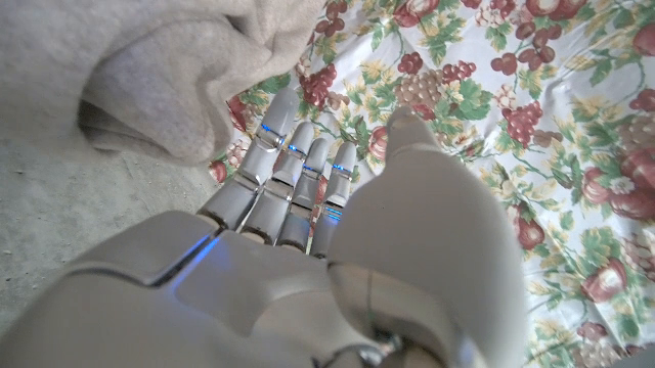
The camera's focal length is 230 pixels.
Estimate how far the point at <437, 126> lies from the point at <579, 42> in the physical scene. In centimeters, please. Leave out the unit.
28.8
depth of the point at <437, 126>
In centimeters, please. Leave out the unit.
46.5
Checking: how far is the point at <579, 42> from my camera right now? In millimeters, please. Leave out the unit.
429
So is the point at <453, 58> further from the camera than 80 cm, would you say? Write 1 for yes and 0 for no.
0
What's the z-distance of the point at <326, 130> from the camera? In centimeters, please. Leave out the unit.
50.4
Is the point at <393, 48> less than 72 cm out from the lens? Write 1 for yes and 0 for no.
1
